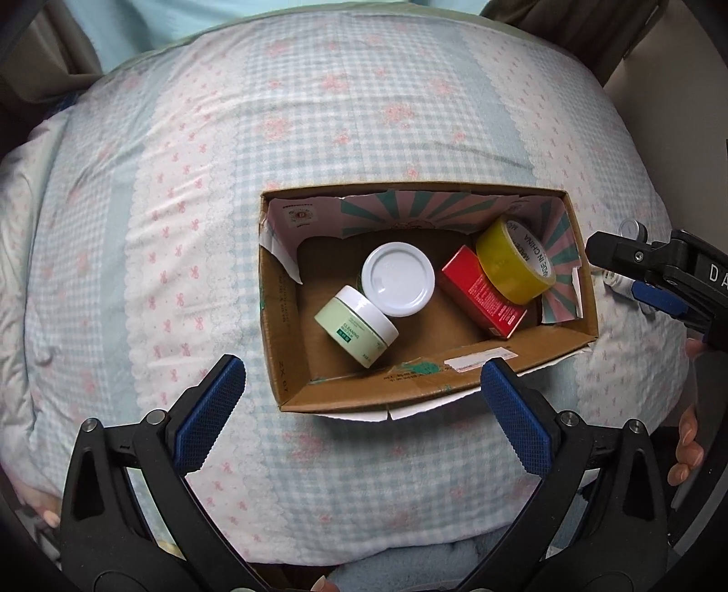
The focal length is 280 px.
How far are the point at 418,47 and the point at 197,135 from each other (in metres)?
0.411

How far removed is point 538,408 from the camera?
0.070 m

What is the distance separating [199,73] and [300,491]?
67.3 centimetres

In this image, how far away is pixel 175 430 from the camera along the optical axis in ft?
0.201

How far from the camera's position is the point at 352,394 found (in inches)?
8.07

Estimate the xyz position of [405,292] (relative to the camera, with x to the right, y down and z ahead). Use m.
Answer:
(0.037, 0.012, 0.251)

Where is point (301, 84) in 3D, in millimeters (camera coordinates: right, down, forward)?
(-94, -295, 342)

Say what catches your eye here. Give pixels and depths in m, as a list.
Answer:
- white-lidded jar (398, 278): 0.253 m
- yellow tape roll (514, 262): 0.239 m
- red box (482, 292): 0.271 m
- green cream jar (353, 330): 0.226 m
- cardboard box (291, 364): 0.224 m

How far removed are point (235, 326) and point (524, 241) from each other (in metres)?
0.351

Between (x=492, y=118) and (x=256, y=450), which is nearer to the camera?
(x=256, y=450)

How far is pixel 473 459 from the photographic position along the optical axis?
0.885 feet

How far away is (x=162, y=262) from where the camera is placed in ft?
0.941

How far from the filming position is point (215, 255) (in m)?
0.294

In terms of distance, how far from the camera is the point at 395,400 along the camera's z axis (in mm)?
190

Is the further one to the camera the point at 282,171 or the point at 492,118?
the point at 492,118

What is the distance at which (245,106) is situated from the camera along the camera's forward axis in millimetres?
329

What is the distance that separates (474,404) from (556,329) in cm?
12.9

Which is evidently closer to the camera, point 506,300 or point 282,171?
point 506,300
